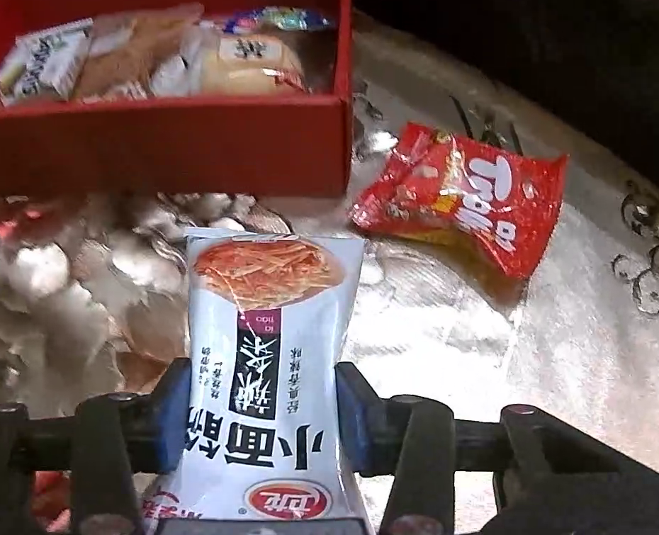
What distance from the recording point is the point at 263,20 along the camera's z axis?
0.29 metres

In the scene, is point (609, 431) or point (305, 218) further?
point (305, 218)

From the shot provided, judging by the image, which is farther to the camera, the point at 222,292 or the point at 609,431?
the point at 609,431

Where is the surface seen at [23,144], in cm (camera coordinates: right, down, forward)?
(-16.4, -6.6, 24.4)

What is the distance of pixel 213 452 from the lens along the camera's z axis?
4.80 inches

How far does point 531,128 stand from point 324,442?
258mm

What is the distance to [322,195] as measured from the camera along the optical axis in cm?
27.8

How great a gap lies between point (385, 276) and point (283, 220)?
0.06 m

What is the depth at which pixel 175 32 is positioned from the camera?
304 millimetres

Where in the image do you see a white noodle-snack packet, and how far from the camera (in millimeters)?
[267,360], 139 millimeters

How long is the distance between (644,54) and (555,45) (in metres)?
0.06

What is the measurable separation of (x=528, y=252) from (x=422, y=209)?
0.06 meters

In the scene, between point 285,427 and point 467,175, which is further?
point 467,175

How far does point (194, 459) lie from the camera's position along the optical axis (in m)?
0.12

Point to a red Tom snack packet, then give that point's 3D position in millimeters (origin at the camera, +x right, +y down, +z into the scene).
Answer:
(468, 197), at (69, -34, 251)

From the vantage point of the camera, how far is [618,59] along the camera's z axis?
0.24 metres

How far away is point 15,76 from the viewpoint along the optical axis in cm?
28.2

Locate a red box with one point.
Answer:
(129, 143)

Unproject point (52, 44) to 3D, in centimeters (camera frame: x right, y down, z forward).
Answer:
(-18.3, -15.1, 29.7)

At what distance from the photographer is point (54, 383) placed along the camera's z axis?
22.9cm
